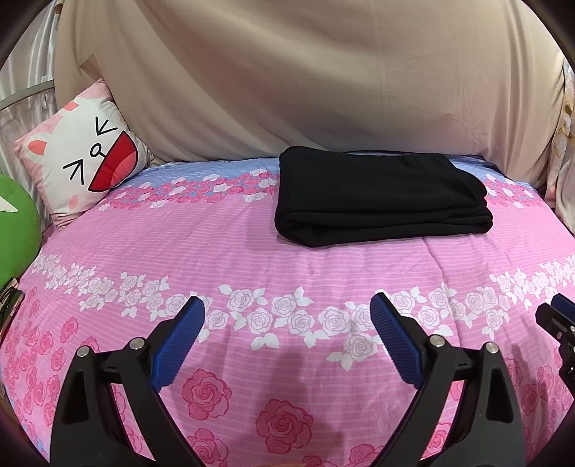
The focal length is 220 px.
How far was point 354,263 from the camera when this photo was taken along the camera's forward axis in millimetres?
206

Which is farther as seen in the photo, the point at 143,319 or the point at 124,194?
the point at 124,194

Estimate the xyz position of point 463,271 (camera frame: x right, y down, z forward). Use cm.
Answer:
(18.8, 3.9, 17.6)

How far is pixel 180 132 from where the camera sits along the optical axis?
0.455 meters

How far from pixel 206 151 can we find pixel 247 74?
0.233m

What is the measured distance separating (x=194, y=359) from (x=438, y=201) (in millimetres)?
291

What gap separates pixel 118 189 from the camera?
47.2 cm

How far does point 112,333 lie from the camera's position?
0.480 ft

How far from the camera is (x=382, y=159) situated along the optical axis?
0.314m

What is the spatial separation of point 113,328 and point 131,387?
16.8cm

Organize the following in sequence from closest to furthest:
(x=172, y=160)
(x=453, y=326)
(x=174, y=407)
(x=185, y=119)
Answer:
(x=174, y=407)
(x=453, y=326)
(x=185, y=119)
(x=172, y=160)

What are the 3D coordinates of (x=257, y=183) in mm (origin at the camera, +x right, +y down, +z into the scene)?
(-51, -90, 386)

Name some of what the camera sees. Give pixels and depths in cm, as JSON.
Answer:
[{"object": "folded pants", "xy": [377, 194], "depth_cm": 22.0}]

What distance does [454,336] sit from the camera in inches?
4.93

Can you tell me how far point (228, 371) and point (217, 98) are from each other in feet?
1.533

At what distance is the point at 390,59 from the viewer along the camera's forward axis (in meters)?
0.258

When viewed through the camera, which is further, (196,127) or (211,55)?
(196,127)

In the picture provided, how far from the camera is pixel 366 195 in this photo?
0.218 meters
